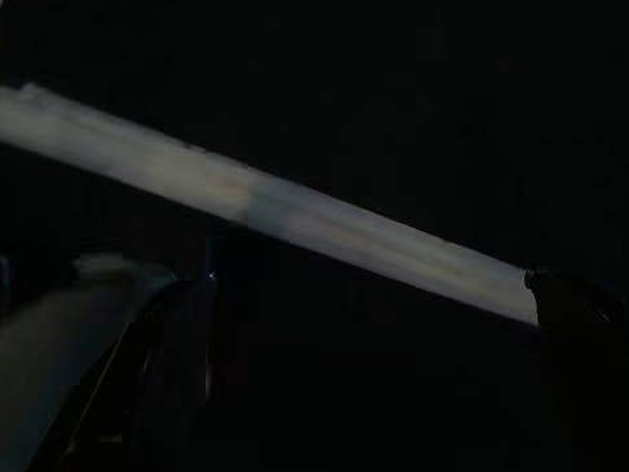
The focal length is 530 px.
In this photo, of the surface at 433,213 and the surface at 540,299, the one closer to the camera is the surface at 540,299.
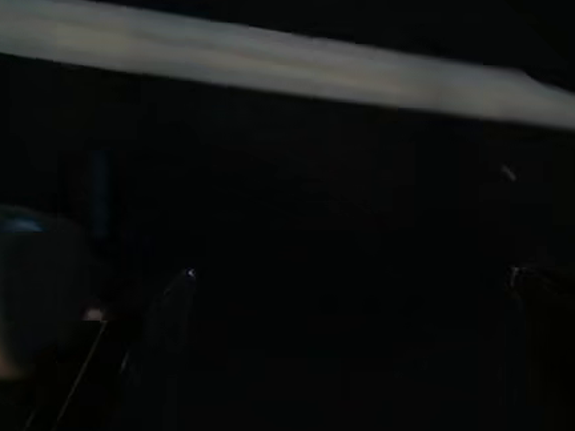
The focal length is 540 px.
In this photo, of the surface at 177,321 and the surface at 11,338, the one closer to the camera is the surface at 177,321.
